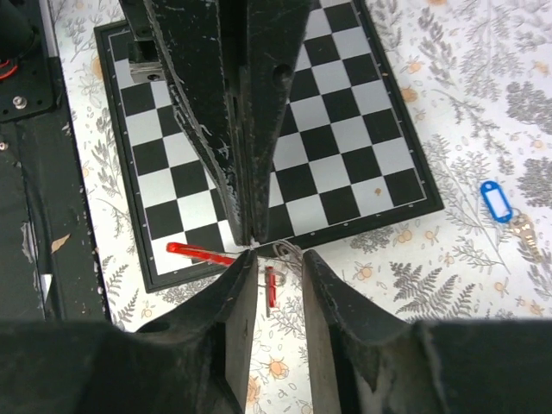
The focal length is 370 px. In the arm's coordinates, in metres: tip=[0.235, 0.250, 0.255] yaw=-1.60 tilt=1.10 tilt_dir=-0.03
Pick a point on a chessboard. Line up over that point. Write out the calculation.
Chessboard: at (352, 185)
Going straight down, the gripper lands at: (285, 282)
Error right in the image ≈ 0.071 m
Error up in the image ≈ 0.099 m
Image right, in the arm's axes = (cos(yaw), sin(yaw)) = (cos(-1.60), sin(-1.60)) = (-0.029, -1.000)
Image up, in the arm's axes = (-sin(yaw), cos(yaw)) = (1.000, -0.029)
Move = error right · image right + error up · image up = 0.071 · (-0.029, -1.000) + 0.099 · (1.000, -0.029) = (0.097, -0.074) m
New position = tip + move = (0.235, 0.250) + (0.097, -0.074) = (0.332, 0.176) m
Distance to move = √(0.097² + (-0.074)²) = 0.122 m
Already lined up (within 0.02 m)? 0.122 ≥ 0.02, so no
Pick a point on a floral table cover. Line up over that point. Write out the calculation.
Floral table cover: at (517, 69)
Going straight down, the gripper lands at: (285, 282)
Error right in the image ≈ 0.279 m
Error up in the image ≈ 0.246 m
Image right, in the arm's axes = (cos(yaw), sin(yaw)) = (cos(-1.60), sin(-1.60)) = (-0.029, -1.000)
Image up, in the arm's axes = (-sin(yaw), cos(yaw)) = (1.000, -0.029)
Move = error right · image right + error up · image up = 0.279 · (-0.029, -1.000) + 0.246 · (1.000, -0.029) = (0.238, -0.286) m
New position = tip + move = (0.235, 0.250) + (0.238, -0.286) = (0.473, -0.036) m
Distance to move = √(0.238² + (-0.286)²) = 0.372 m
Already lined up (within 0.02 m)? 0.372 ≥ 0.02, so no
